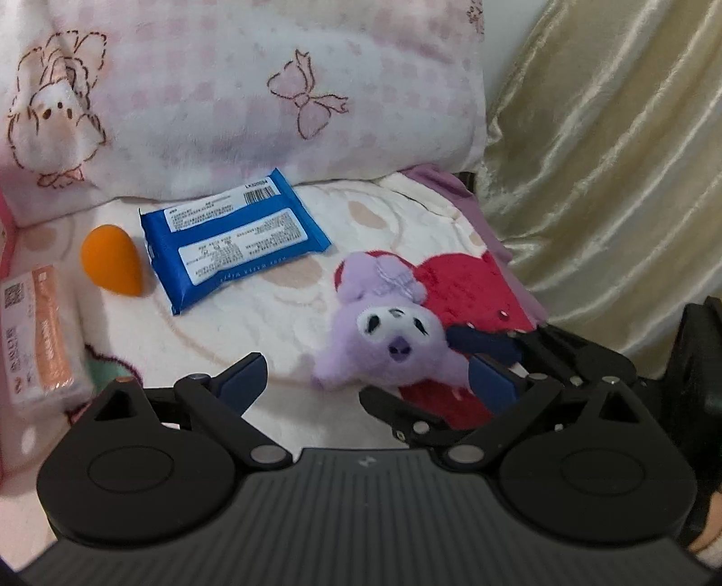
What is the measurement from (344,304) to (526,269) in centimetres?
54.9

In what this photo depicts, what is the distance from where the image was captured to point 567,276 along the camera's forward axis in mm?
548

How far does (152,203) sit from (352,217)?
6.97 inches

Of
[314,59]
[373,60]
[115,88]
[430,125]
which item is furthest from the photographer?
[430,125]

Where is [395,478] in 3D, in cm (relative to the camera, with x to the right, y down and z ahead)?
(0.6, 3.7, 5.4)

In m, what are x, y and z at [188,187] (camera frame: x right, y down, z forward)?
(-0.143, -0.073, 0.238)

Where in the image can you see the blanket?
(271, 316)

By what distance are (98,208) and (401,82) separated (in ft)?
0.95

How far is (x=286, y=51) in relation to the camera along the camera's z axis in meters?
0.22

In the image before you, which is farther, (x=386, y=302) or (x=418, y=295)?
(x=418, y=295)

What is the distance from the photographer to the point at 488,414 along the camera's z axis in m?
0.23

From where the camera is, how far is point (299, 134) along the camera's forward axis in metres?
0.26

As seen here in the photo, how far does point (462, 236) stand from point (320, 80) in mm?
213

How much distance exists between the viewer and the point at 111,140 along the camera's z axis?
18.0 centimetres

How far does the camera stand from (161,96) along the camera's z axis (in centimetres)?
18.9

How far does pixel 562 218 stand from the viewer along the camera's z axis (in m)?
0.60

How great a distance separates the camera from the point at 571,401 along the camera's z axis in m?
0.08

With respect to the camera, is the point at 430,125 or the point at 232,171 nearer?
the point at 232,171
